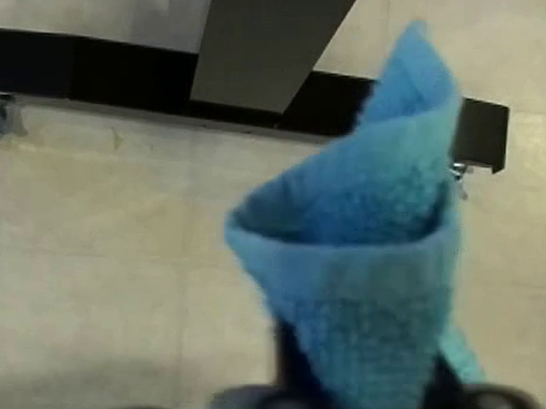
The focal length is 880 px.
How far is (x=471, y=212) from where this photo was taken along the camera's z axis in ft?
3.71

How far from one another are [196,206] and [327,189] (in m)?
0.94

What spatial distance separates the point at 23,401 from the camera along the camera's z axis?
102.3 cm

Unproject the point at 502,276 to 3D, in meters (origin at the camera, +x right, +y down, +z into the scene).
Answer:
(0.283, 0.092, 1.120)

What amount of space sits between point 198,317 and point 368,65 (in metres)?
0.39

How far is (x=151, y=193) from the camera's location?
42.61 inches

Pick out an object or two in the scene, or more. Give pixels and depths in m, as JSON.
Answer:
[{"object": "black wheeled stand", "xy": [138, 81], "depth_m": 0.941}, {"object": "teal-blue towel", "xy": [364, 295], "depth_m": 0.137}]

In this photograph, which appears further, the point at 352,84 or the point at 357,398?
the point at 352,84

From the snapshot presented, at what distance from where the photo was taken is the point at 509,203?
1138 millimetres

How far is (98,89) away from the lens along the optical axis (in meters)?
0.94

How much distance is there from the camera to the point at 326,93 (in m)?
0.97

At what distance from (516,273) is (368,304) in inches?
40.55

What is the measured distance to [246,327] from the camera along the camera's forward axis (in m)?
1.07

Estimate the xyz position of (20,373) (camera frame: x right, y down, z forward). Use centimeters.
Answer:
(-30.4, 20.5, 102.7)

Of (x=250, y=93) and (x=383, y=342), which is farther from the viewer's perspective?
(x=250, y=93)

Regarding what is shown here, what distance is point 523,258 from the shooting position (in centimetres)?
112.8

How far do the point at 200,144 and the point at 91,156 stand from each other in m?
0.14

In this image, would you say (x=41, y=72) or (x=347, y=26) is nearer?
(x=41, y=72)
